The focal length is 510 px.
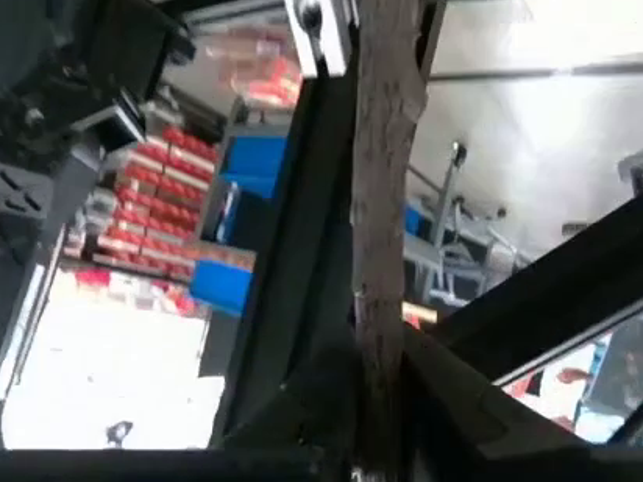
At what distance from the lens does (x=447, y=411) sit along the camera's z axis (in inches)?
2.59

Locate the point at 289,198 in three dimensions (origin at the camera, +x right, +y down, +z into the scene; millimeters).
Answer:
(-14, -19, 226)

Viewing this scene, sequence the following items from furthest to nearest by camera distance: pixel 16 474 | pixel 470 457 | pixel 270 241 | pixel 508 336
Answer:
1. pixel 270 241
2. pixel 508 336
3. pixel 470 457
4. pixel 16 474

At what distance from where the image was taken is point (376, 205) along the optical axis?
3.16 inches

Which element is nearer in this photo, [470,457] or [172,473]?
[172,473]

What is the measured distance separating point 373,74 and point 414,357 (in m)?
0.05

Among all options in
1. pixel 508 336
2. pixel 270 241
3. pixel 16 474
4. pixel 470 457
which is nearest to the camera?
pixel 16 474

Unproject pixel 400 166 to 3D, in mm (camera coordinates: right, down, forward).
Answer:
(12, -12, 80)

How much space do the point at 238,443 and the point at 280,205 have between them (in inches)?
6.93

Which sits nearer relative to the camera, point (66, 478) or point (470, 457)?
point (66, 478)

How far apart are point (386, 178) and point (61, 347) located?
226.8 centimetres

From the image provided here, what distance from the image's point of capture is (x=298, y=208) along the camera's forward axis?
223mm

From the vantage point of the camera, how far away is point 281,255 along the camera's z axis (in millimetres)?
223

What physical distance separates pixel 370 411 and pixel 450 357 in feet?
0.05

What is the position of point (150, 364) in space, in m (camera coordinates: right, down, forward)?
(-0.758, 0.548, 2.204)

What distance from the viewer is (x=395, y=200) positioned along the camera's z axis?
0.08 m

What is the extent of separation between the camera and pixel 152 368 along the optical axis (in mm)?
2207

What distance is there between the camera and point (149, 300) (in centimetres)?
220.8

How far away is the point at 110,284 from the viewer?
2124 mm

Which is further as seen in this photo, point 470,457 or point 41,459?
point 470,457

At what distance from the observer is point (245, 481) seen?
0.112 feet

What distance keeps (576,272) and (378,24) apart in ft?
0.30
